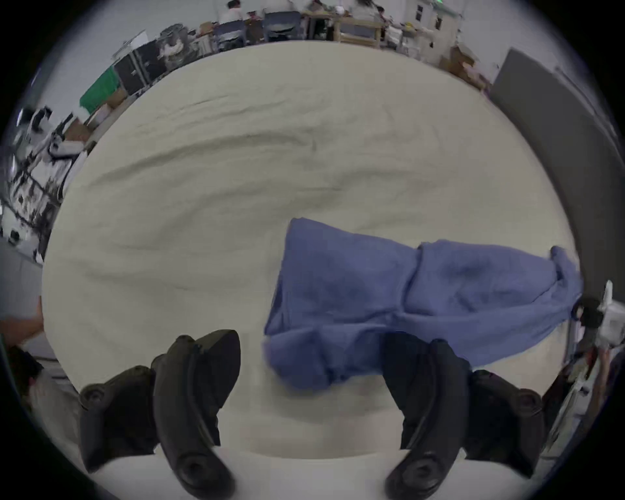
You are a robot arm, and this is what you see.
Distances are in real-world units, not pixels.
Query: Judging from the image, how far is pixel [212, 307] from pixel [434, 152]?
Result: Roughly 339 mm in a straight line.
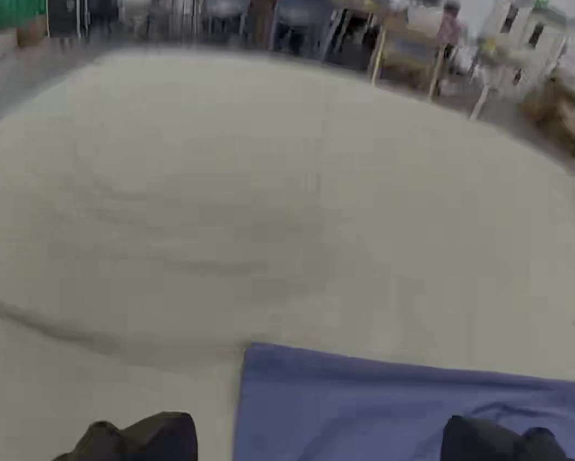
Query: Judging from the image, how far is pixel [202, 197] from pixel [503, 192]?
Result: Roughly 576 mm in a straight line.
